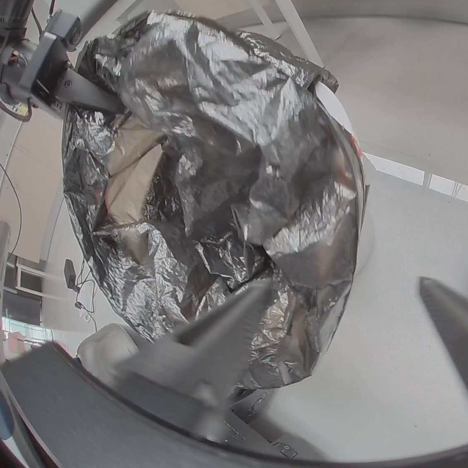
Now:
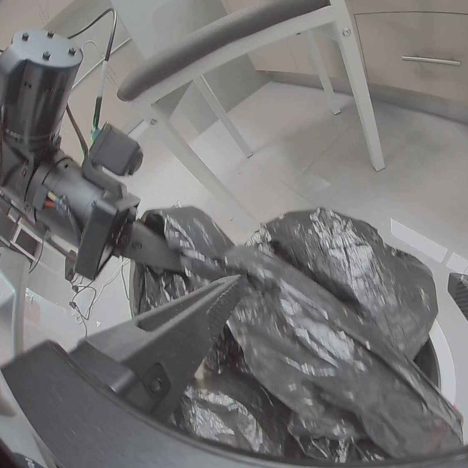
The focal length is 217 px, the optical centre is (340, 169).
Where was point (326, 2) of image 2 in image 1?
out of view
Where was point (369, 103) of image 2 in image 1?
[288, 0]
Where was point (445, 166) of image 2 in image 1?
[382, 53]
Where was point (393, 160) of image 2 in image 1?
[332, 59]
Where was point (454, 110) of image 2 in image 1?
[385, 5]
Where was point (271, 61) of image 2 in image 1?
[207, 10]
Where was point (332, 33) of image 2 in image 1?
out of view
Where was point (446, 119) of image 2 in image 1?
[381, 17]
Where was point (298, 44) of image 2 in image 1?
out of view
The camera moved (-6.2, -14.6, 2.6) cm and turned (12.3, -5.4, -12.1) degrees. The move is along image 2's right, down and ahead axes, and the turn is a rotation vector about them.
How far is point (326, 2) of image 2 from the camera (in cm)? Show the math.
Same point in image 1: out of view, so can't triangulate
Estimated depth: about 28.6 cm
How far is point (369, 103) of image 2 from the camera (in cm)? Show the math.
Same point in image 1: (288, 0)
Lens distortion: too large to triangulate
Estimated depth: about 42.8 cm
